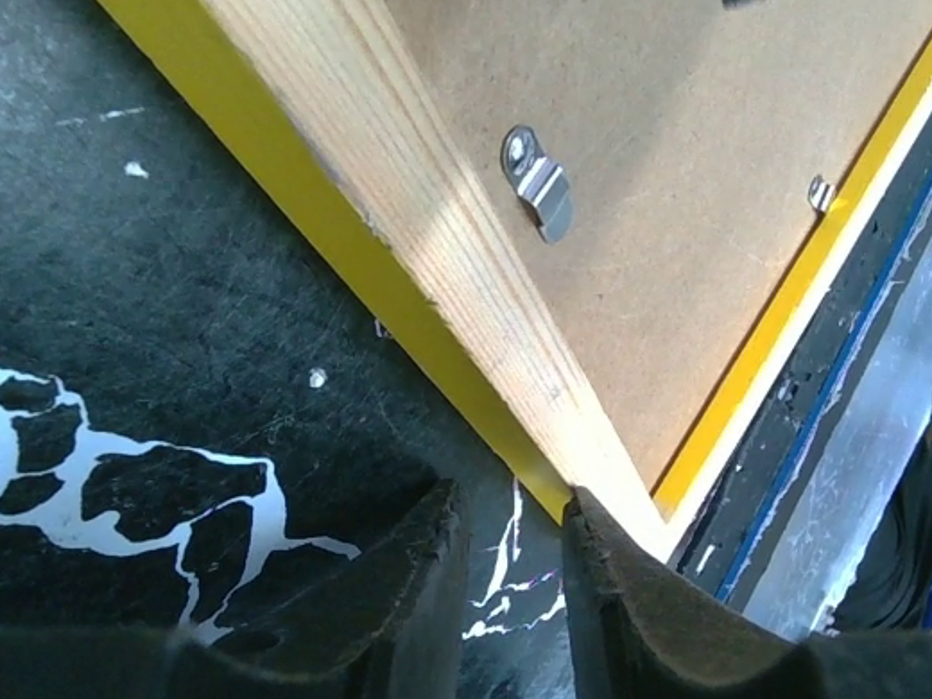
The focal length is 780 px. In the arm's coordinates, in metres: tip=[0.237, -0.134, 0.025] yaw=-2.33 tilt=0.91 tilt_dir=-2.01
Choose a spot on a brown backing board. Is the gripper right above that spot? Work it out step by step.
Brown backing board: at (696, 103)
Spot straight below the gripper: (471, 476)
Gap right in the picture ≈ 0.057 m
Gap up in the picture ≈ 0.062 m
Picture right, in the arm's axes = (cos(yaw), sin(yaw)) = (cos(-2.33), sin(-2.33)) = (-0.688, -0.725)
Picture up, in the arm's axes = (-sin(yaw), cos(yaw)) = (0.725, -0.688)
Move = gap right × picture right + gap up × picture up = 0.057 × (-0.688, -0.725) + 0.062 × (0.725, -0.688) = (0.006, -0.084) m
Goal = tip + move = (0.237, -0.134) + (0.006, -0.084) = (0.243, -0.218) m
Distance to move = √(0.006² + (-0.084)²) = 0.084 m
Lined up (within 0.02 m)? 0.084 ≥ 0.02, so no
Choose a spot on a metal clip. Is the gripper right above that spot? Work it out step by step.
Metal clip: at (538, 178)
Spot straight below the gripper: (471, 476)
Gap right in the picture ≈ 0.007 m
Gap up in the picture ≈ 0.061 m
Picture right, in the arm's axes = (cos(yaw), sin(yaw)) = (cos(-2.33), sin(-2.33)) = (-0.688, -0.725)
Picture up, in the arm's axes = (-sin(yaw), cos(yaw)) = (0.725, -0.688)
Move = gap right × picture right + gap up × picture up = 0.007 × (-0.688, -0.725) + 0.061 × (0.725, -0.688) = (0.039, -0.047) m
Goal = tip + move = (0.237, -0.134) + (0.039, -0.047) = (0.276, -0.181) m
Distance to move = √(0.039² + (-0.047)²) = 0.061 m
Lined up (within 0.02 m)? 0.061 ≥ 0.02, so no
